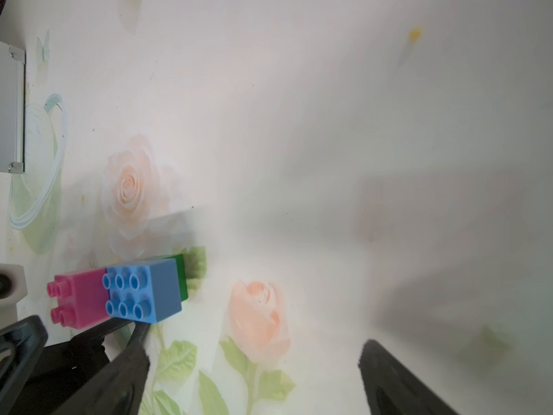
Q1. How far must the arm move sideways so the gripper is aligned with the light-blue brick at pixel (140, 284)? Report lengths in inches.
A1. 2.6 in to the left, more or less.

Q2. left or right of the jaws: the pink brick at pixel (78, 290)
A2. Left!

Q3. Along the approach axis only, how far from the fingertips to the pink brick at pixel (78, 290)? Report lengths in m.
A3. 0.053 m or so.

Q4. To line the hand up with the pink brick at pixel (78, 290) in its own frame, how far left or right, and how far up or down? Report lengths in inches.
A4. Move the gripper 4.6 in to the left and 0.8 in down.

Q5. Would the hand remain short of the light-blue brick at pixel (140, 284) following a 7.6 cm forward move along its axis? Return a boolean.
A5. False

